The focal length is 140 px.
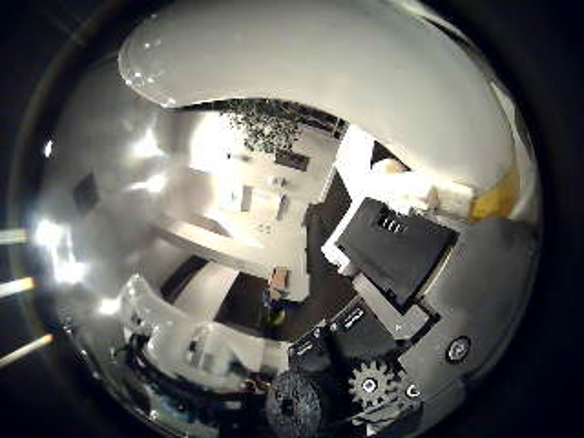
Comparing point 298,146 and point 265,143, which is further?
point 298,146

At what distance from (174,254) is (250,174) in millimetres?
3432

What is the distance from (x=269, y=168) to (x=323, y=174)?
125.9 centimetres

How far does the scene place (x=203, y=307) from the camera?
2.894 m

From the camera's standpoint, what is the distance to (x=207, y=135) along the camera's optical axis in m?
2.696

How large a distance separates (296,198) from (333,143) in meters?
1.531

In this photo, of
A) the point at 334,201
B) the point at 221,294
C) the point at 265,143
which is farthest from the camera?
the point at 221,294

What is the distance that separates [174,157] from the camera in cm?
295.4

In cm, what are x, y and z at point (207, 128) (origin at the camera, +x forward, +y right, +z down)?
(260.6, -194.6, -206.5)

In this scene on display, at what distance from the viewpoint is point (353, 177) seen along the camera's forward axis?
0.587 m

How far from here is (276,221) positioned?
4001 mm

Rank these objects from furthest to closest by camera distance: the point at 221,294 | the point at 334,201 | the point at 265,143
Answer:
the point at 221,294
the point at 334,201
the point at 265,143

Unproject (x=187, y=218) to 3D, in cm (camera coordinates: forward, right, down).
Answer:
(402.6, -348.3, 8.3)

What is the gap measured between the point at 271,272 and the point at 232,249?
1.009m

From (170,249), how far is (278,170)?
3957 millimetres

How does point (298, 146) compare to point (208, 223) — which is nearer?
point (298, 146)

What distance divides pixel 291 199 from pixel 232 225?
6.472 ft

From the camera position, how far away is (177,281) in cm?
317.0

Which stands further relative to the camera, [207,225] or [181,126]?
[207,225]

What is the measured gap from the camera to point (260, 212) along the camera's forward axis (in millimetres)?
3888

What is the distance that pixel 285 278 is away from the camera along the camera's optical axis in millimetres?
2607

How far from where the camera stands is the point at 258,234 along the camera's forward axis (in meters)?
4.097

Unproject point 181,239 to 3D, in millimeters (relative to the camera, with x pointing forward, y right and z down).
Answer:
(2870, -2698, 611)
